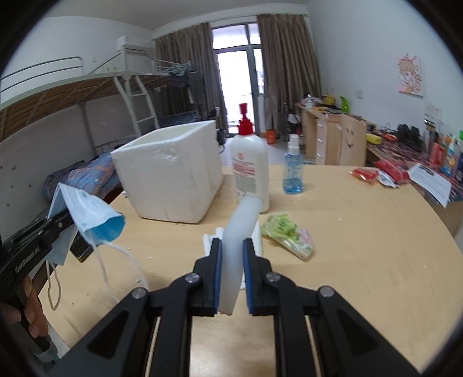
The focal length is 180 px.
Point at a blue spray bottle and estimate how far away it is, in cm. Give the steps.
Position in the image: (293, 171)
Opposite edges: (284, 164), (303, 164)
Span in pixels = 303 - 284 = 19 px
Real span ≈ 3.9 cm
Distance from the camera = focal length × real span / span in pixels = 180 × 3.9 / 19 = 36.9 cm
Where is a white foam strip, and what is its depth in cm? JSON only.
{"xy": [239, 229], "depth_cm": 13.5}
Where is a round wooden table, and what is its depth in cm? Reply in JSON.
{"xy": [362, 246], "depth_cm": 22.6}
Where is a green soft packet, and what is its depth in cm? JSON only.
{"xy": [286, 232], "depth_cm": 24.4}
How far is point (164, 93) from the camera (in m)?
3.300
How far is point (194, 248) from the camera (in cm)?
28.0
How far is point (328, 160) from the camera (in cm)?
151.9
